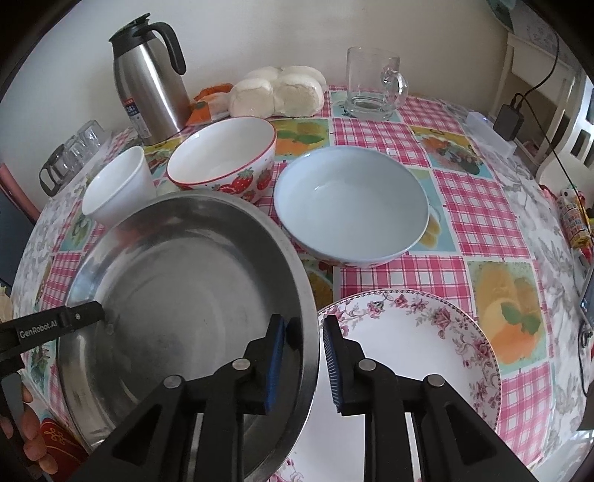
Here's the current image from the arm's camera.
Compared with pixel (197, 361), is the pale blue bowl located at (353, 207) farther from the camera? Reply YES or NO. YES
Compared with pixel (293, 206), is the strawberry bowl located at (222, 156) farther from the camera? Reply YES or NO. YES
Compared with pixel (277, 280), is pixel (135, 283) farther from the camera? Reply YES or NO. YES
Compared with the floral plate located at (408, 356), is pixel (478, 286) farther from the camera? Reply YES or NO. YES
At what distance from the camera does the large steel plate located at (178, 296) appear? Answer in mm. 158
